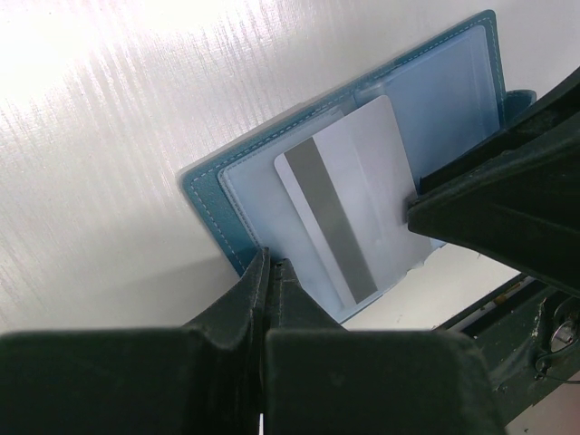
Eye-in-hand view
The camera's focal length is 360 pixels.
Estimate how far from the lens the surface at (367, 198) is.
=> 6.1 inches, roughly.
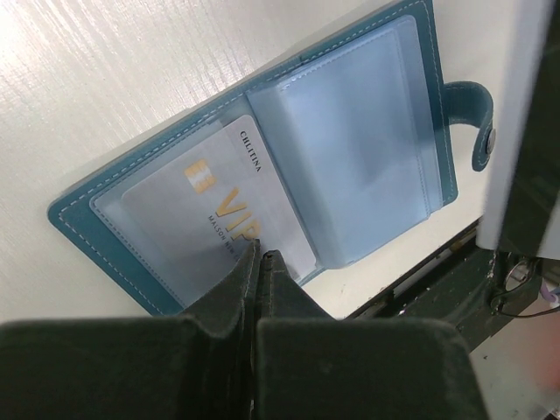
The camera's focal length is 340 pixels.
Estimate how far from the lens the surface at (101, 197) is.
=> 4.3 inches, roughly.
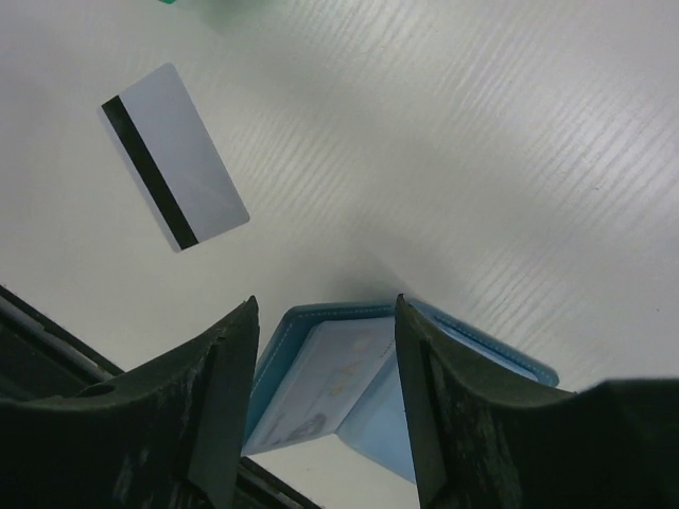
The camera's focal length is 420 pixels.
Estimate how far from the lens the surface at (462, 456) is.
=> 2.7 inches, roughly.
